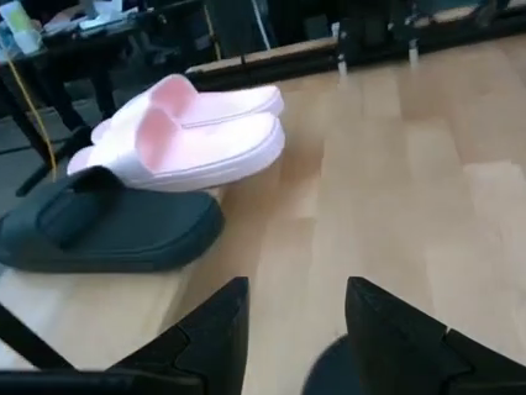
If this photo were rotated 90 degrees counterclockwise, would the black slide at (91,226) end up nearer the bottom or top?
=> bottom
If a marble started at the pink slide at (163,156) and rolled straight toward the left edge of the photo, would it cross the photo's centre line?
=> no
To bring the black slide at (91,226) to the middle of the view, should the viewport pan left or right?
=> left
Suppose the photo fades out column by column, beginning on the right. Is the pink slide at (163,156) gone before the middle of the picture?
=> no
